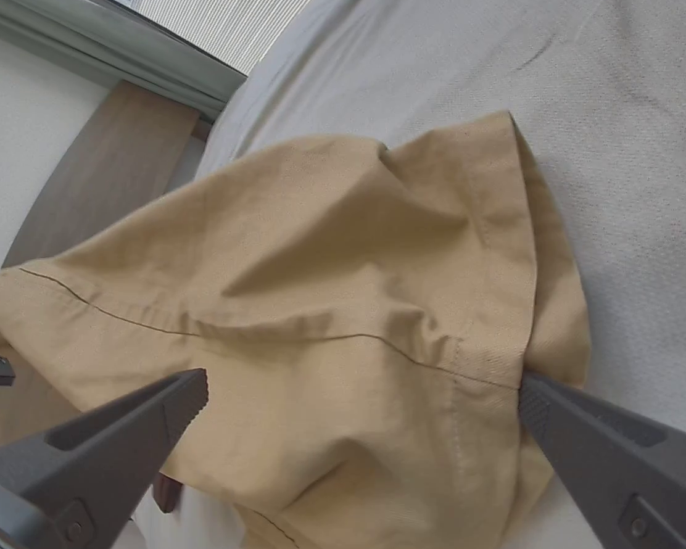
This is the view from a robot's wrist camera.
Estimate how far from the lens pixel x=231, y=131 is. In centimeters, please.
Around 80.2 cm.
Estimate how far from the lens pixel x=628, y=272 is. In centimeters, please.
Around 8.7 cm.
Estimate how far from the lens pixel x=296, y=219 is. In centimeters, please.
Around 13.4 cm.
Estimate how far from the lens pixel x=124, y=148 is. In centimeters, please.
Around 99.6 cm.
Estimate how far from the lens pixel x=150, y=241 is. In centimeters, please.
Around 18.9 cm.
Estimate how far from the lens pixel x=112, y=247 is. In centimeters, please.
Around 19.8 cm.
From where this photo was taken, how far away is pixel x=577, y=233, in centimeters?
10.4 cm.
